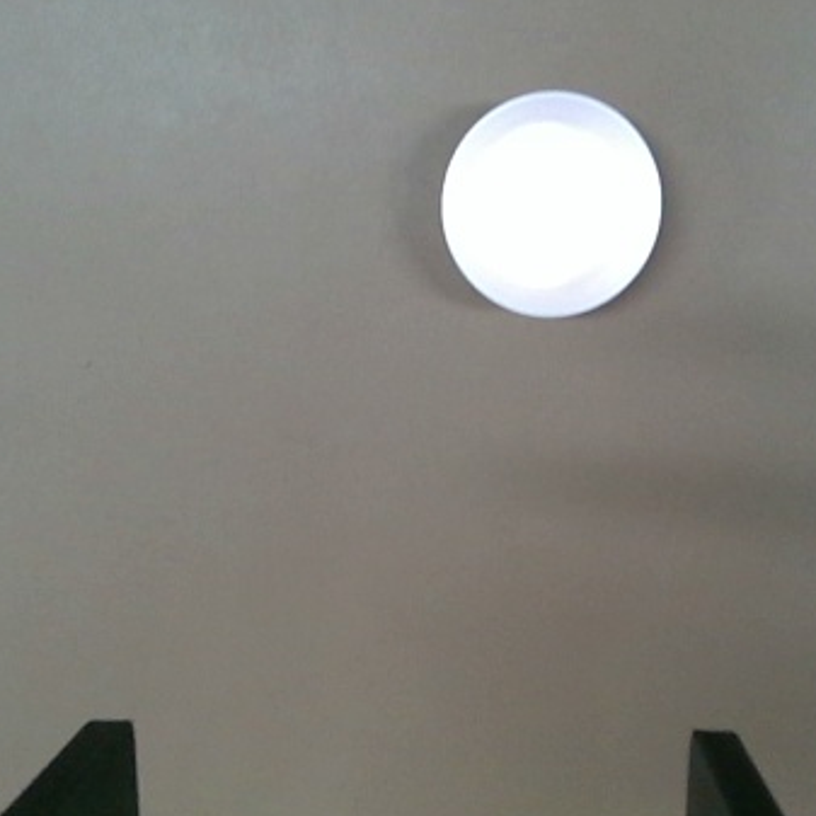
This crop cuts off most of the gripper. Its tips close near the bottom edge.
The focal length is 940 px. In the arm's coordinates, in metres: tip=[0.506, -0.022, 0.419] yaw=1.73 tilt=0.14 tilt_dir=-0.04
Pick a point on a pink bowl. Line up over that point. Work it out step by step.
Pink bowl: at (555, 207)
Going straight down, the gripper lands at: (473, 377)
Gap right in the image ~ 0.050 m
Gap up in the image ~ 0.102 m
Image right, in the arm's axes = (cos(yaw), sin(yaw)) = (cos(1.73), sin(1.73)) = (-0.159, 0.987)
Image up, in the arm's axes = (-sin(yaw), cos(yaw)) = (-0.987, -0.159)
Move = gap right * image right + gap up * image up = 0.050 * (-0.159, 0.987) + 0.102 * (-0.987, -0.159) = (-0.109, 0.033) m
New position = tip + move = (0.506, -0.022) + (-0.109, 0.033) = (0.397, 0.011) m
Length of the move = sqrt((-0.109)**2 + 0.033**2) = 0.114 m
Lined up before moving (within 0.02 m)? 0.114 >= 0.02, so no
